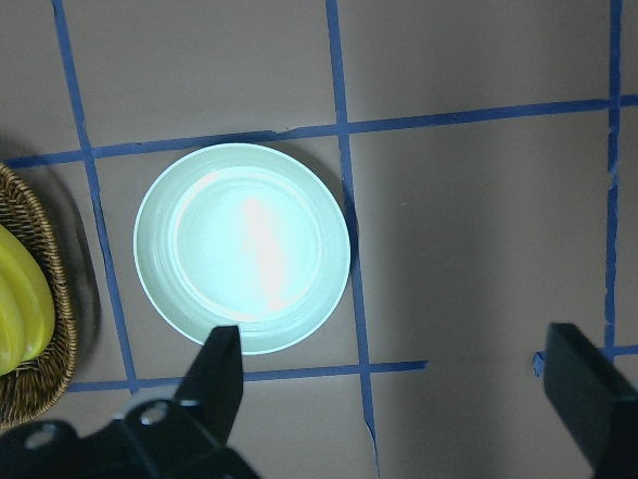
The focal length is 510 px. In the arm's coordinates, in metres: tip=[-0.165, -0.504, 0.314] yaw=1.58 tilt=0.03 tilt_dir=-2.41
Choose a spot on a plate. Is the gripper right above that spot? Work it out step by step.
Plate: at (242, 240)
Going straight down, the gripper lands at: (382, 196)
Gap right in the picture ≈ -0.130 m
Gap up in the picture ≈ -0.039 m
Picture right, in the arm's axes = (cos(yaw), sin(yaw)) = (cos(1.58), sin(1.58)) = (-0.009, 1.000)
Picture up, in the arm's axes = (-sin(yaw), cos(yaw)) = (-1.000, -0.009)
Move = gap right · picture right + gap up · picture up = -0.130 · (-0.009, 1.000) + (-0.039) · (-1.000, -0.009) = (0.040, -0.130) m
Target = tip + move = (-0.165, -0.504) + (0.040, -0.130) = (-0.125, -0.634) m
Distance to move = √(0.040² + (-0.130)²) = 0.136 m
Lined up (within 0.02 m)? 0.136 ≥ 0.02, so no
